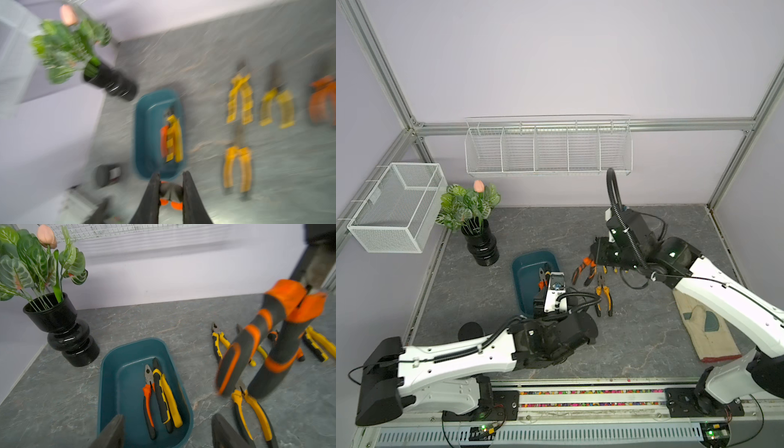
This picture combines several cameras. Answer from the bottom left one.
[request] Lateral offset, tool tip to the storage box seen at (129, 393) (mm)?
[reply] Left by 90 millimetres
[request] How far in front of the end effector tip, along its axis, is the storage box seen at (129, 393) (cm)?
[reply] 19.2 centimetres
